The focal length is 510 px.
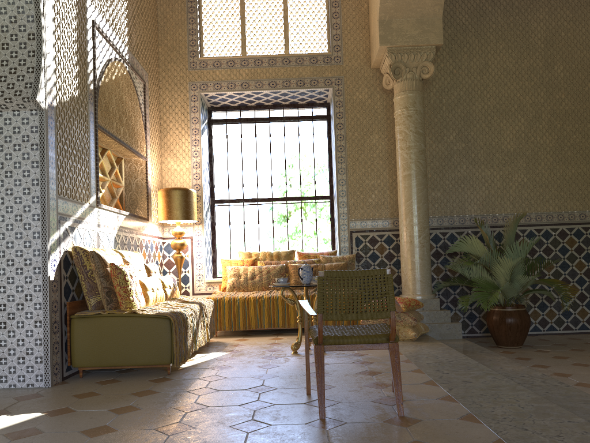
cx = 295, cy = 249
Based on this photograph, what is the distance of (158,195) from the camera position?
975cm

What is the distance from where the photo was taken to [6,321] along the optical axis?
5668 mm

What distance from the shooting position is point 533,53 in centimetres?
1075

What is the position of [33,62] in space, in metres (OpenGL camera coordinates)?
(-2.93, 2.10, -5.72)

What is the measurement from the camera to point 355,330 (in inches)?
183

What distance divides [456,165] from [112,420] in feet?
28.5

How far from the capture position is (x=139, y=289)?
6.54 m

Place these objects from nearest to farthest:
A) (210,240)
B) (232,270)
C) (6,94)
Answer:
(6,94)
(232,270)
(210,240)

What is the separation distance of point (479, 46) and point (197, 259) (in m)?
7.44

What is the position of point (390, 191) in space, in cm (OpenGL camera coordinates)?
(201, 122, -1069)

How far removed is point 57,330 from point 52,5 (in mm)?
3837

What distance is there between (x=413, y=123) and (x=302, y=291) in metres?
3.86

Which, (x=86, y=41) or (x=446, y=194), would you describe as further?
(x=446, y=194)

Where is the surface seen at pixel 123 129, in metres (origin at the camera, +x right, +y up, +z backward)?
(-2.82, 1.98, -8.41)

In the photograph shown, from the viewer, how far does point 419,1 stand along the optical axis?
9.50 metres

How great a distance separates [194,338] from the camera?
703 cm

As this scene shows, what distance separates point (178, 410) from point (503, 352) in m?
6.30

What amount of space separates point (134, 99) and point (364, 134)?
4634 mm

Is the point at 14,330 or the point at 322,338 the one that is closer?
the point at 322,338

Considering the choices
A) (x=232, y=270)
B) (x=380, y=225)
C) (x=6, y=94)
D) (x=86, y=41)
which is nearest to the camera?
(x=6, y=94)

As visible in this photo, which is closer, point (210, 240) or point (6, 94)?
point (6, 94)

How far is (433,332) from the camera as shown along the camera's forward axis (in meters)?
9.32

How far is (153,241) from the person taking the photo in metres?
9.97
